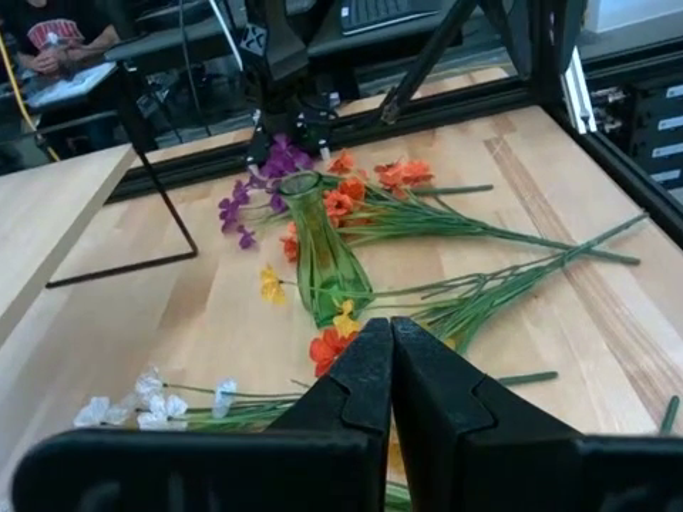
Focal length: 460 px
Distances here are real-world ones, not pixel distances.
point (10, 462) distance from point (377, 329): 41.7 centimeters
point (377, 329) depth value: 9.7 centimeters
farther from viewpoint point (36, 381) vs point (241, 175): point (241, 175)
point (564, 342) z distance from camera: 34.1 centimeters
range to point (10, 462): 36.7 centimeters
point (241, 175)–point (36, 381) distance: 38.5 centimeters
